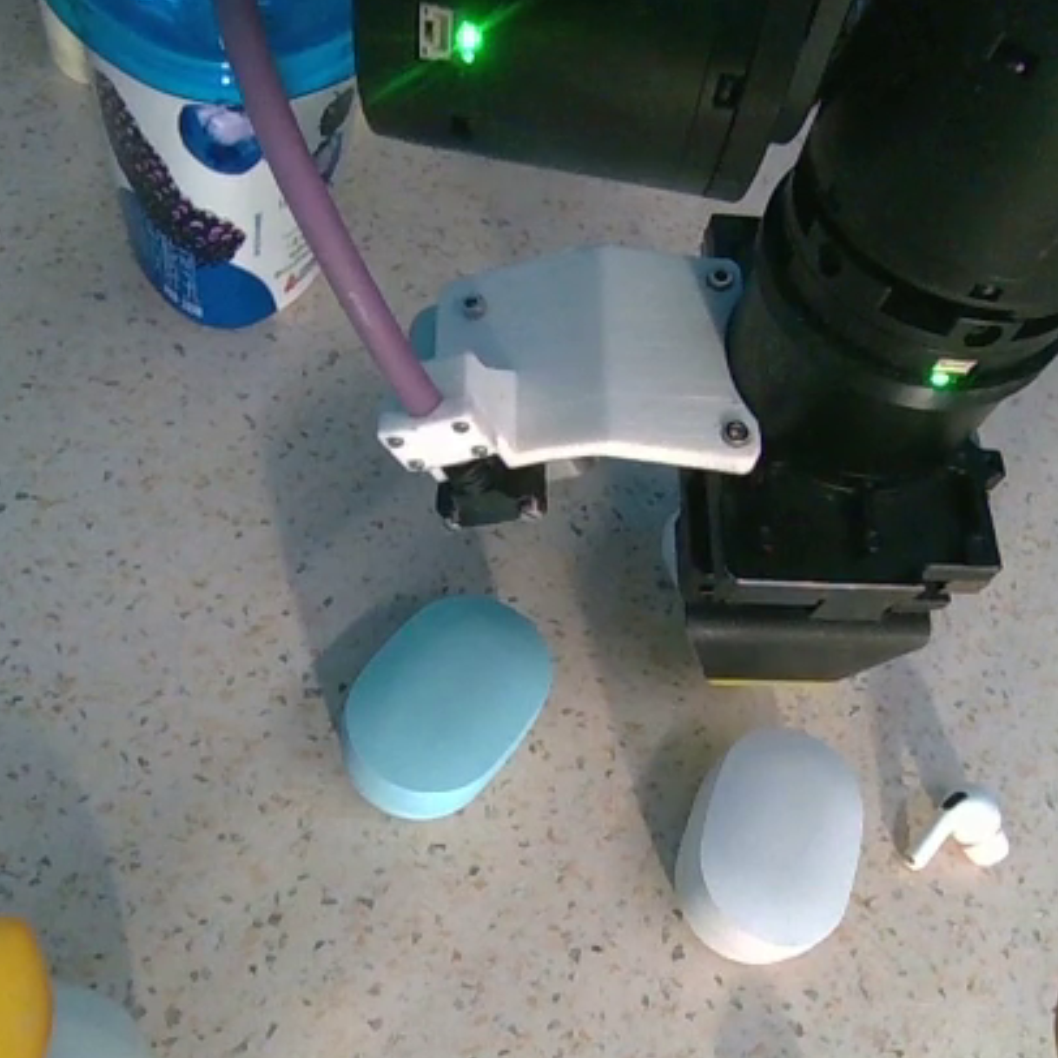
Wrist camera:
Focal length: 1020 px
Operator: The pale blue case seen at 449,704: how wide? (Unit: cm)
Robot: ~4.1 cm
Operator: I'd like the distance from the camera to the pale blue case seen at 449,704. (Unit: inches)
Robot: ~9.5 in
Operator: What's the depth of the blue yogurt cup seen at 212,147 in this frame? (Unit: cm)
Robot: ~25.7 cm
